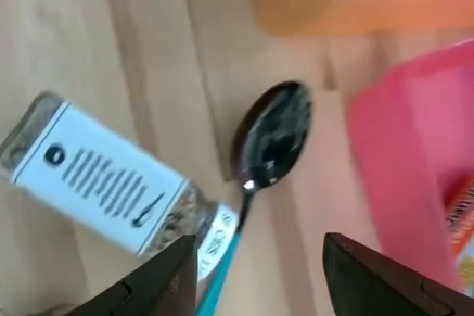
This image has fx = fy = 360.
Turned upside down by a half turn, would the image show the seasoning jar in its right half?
yes
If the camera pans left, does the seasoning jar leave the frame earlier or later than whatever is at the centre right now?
later
